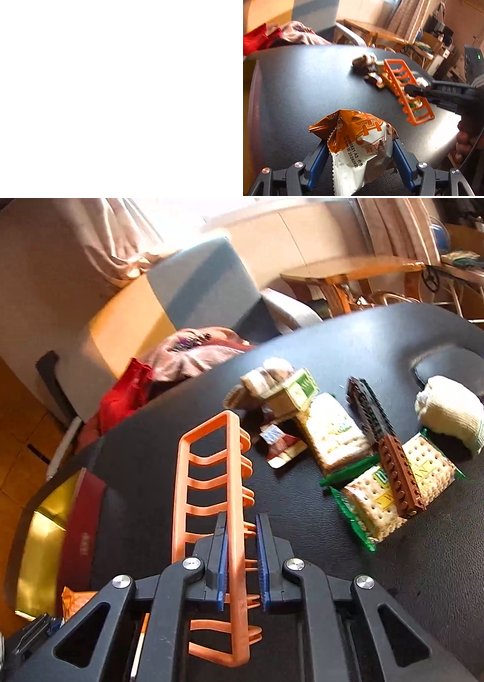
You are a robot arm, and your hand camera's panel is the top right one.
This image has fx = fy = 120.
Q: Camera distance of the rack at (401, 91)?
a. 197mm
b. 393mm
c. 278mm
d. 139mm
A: a
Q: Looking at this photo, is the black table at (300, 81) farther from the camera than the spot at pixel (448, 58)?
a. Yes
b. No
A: b
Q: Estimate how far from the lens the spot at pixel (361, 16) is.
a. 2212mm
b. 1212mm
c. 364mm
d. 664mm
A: b
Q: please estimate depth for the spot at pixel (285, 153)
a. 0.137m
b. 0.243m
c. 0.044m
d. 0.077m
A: a
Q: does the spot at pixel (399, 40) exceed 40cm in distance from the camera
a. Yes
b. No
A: a
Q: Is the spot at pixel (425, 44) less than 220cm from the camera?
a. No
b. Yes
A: b
